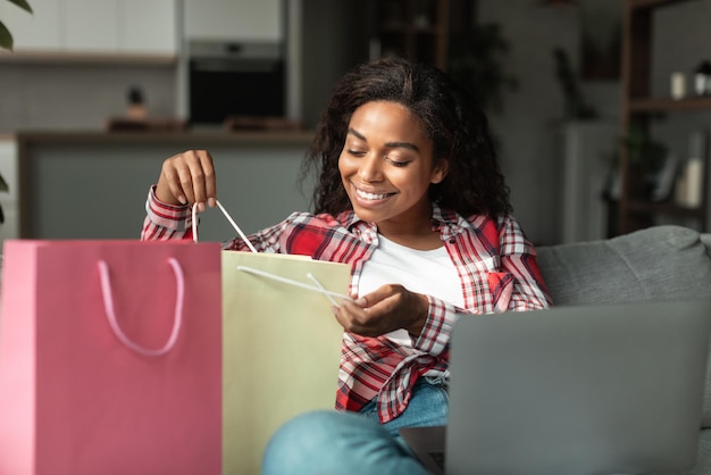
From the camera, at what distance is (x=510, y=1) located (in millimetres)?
7230

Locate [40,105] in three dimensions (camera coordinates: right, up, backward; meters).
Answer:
(-2.22, 0.93, -6.08)

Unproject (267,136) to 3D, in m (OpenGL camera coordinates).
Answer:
(-0.37, 0.42, -3.63)

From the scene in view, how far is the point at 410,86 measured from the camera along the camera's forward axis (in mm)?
1459

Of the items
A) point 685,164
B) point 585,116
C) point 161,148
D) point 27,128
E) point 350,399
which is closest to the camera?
point 350,399

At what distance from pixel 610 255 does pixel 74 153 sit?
7.86 feet

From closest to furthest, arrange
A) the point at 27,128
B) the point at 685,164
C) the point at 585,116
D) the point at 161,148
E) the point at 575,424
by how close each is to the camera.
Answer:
the point at 575,424 < the point at 161,148 < the point at 685,164 < the point at 27,128 < the point at 585,116

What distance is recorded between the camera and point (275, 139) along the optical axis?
144 inches

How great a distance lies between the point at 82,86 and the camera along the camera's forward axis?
6.14m

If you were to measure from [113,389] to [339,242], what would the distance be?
66cm

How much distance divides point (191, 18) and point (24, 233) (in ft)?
9.15

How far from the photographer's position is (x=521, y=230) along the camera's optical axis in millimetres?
1595

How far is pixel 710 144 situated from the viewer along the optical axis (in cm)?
443

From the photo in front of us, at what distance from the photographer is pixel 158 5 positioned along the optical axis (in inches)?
230

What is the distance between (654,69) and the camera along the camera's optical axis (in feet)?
16.0

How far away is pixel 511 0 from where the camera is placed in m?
7.23

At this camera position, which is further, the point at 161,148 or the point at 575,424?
the point at 161,148

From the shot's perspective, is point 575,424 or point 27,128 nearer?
point 575,424

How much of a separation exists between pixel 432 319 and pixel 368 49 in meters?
5.25

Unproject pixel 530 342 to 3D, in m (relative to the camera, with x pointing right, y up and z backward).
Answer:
(0.19, -0.12, -0.96)

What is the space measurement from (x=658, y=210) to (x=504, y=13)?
322 centimetres

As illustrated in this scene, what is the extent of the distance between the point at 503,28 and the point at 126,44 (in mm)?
3147

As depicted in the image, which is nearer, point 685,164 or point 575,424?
point 575,424
